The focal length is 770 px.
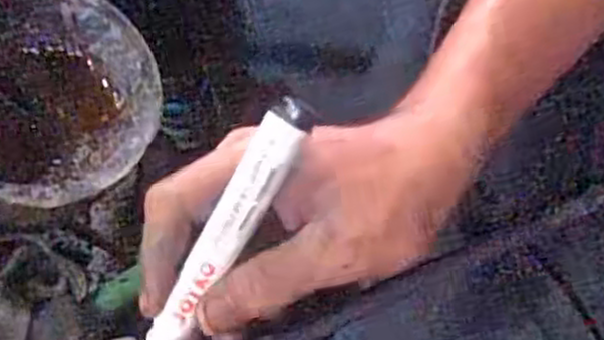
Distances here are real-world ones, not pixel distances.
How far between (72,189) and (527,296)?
0.218 meters

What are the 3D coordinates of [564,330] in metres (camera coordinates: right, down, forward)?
(0.115, 0.073, 0.369)

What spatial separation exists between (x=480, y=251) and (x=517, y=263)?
0.017 meters

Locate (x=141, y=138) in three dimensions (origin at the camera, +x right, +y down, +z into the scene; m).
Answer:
(-0.080, -0.016, 0.381)

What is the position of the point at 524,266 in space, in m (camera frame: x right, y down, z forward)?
(0.101, 0.046, 0.382)

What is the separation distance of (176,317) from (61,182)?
11.1cm

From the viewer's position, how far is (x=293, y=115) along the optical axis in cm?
28.0

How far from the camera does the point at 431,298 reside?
15.40 inches

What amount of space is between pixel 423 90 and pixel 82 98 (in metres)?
0.173

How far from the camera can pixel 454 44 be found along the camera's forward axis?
35.1 centimetres

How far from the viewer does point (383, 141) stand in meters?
0.320

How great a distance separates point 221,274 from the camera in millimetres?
291

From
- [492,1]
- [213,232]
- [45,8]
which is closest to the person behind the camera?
[213,232]

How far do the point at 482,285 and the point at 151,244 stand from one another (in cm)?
17.1

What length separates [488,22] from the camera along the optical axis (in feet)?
1.126

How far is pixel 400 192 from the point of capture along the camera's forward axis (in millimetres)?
306

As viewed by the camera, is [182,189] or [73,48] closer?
[182,189]

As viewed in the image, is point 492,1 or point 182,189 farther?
point 492,1

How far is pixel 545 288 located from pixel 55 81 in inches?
10.23

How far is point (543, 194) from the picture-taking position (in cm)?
39.0

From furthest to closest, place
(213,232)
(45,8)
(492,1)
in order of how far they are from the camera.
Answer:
(45,8) → (492,1) → (213,232)

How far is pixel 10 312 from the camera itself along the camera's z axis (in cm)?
34.9
